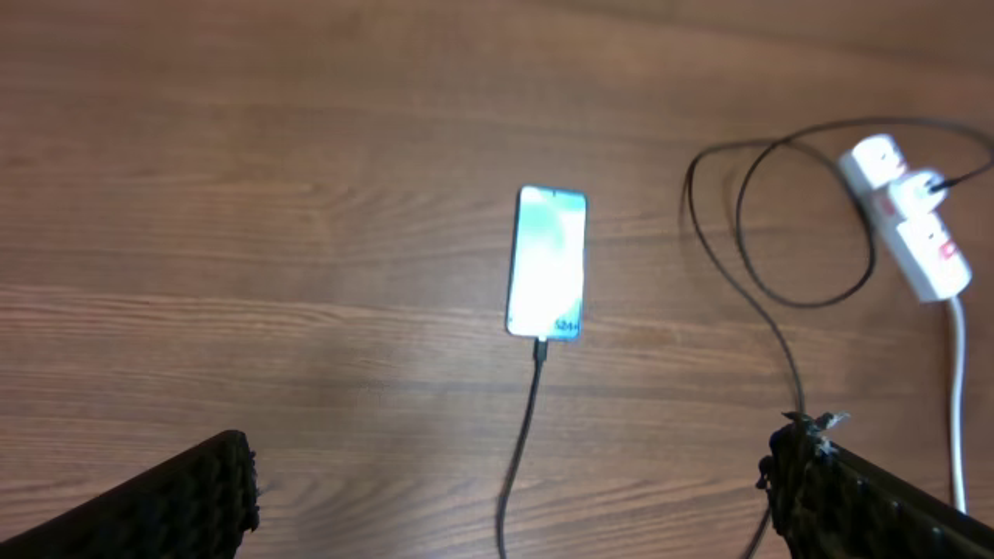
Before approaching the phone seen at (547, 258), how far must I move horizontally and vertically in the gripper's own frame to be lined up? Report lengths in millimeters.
Right 51 millimeters; down 138 millimeters
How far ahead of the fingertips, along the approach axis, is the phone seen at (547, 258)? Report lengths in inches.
16.1 inches
